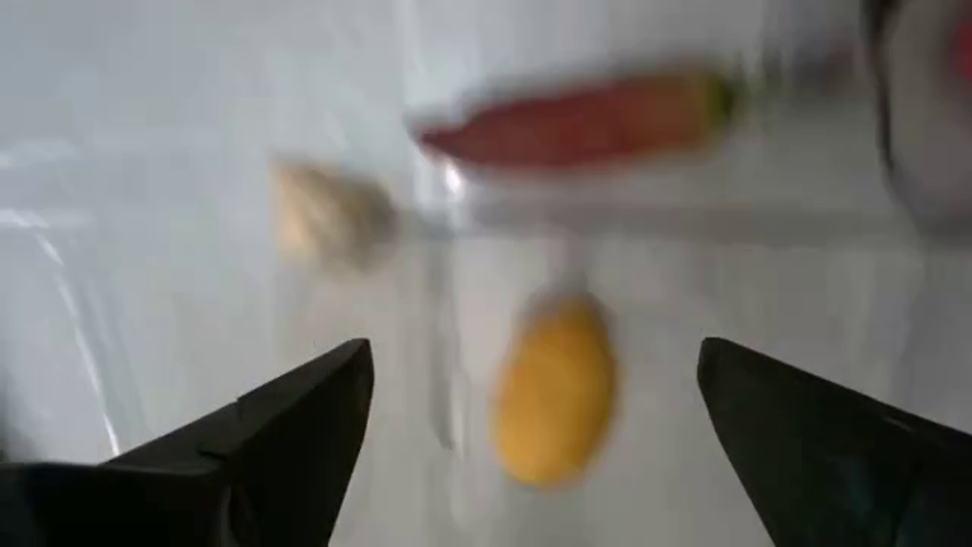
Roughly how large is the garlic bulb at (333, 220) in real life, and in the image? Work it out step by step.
Actual size ≈ 5.5 cm
Edges: (333, 167), (333, 271)
Size in pixels = 271 − 167 = 104 px
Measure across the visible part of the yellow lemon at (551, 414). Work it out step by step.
Actual size ≈ 9.3 cm
Edges: (540, 484), (572, 289)
Size in pixels = √((572 − 540)² + (484 − 289)²) = 198 px
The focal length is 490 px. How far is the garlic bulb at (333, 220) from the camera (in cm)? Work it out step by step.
Depth = focal length × actual size ÷ size in pixels = 490 × 5.5 ÷ 104 = 25.9 cm
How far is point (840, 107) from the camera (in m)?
0.20
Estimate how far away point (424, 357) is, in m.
0.27
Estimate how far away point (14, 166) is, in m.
0.28
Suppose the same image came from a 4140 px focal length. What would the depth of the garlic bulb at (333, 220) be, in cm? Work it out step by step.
Depth = focal length × actual size ÷ size in pixels = 4140 × 5.5 ÷ 104 = 218.9 cm
